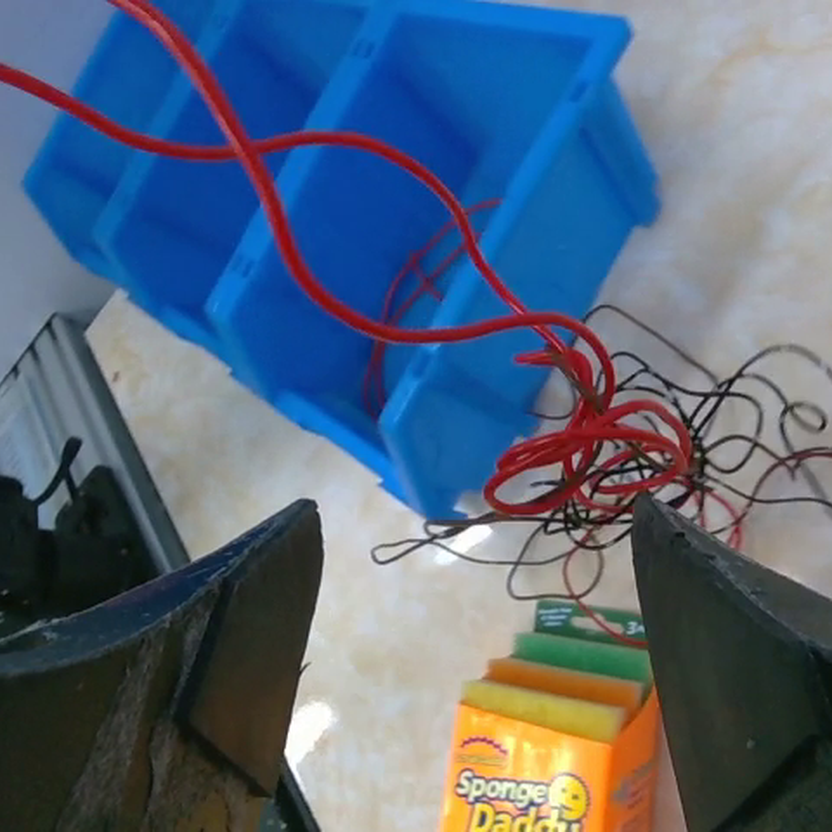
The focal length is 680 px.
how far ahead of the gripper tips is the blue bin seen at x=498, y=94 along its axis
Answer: 30.5 centimetres
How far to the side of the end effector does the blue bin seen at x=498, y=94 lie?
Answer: 0.6 centimetres right
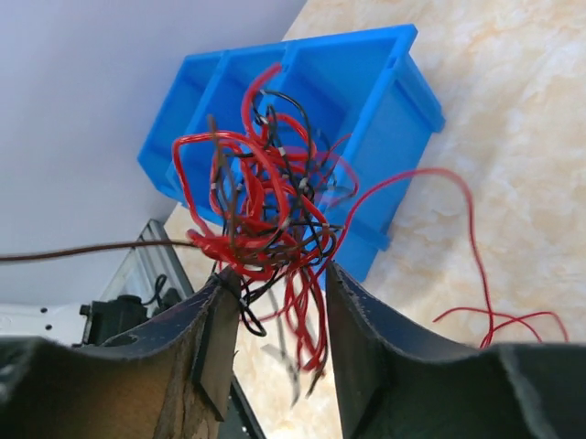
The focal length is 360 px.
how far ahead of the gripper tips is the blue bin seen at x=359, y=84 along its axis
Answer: 29.9 centimetres
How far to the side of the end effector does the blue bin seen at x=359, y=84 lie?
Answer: 8.0 centimetres right
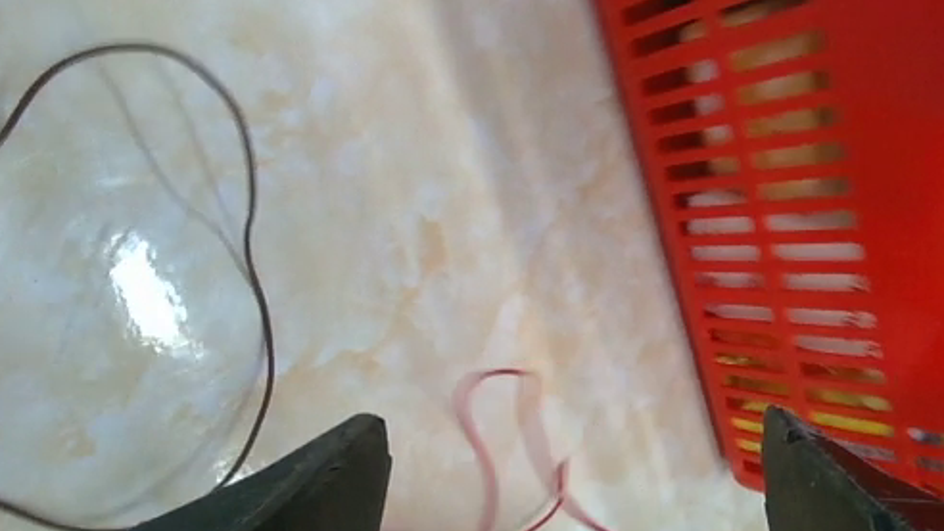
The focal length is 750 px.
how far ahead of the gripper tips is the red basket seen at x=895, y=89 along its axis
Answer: 17.1 centimetres
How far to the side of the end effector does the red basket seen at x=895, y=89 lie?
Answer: 12.1 centimetres right
